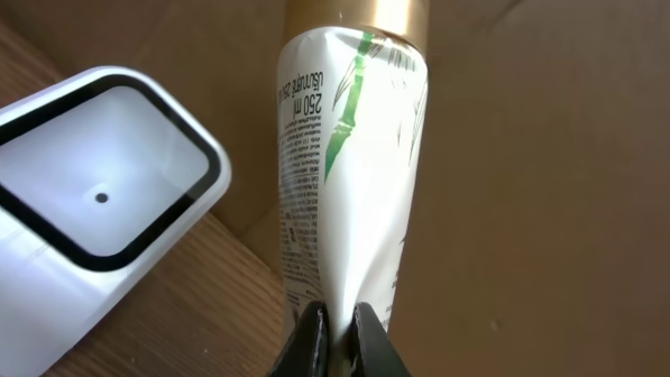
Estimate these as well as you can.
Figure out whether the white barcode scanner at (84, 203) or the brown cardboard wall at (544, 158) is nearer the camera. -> The white barcode scanner.
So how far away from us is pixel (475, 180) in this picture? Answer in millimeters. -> Around 244 mm.
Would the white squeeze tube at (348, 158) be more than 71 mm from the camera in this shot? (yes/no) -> Yes.
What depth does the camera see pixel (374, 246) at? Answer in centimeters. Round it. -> Around 9 cm.
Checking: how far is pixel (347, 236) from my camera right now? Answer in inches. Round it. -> Around 4 in.
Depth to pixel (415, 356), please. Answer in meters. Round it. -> Around 0.33 m.
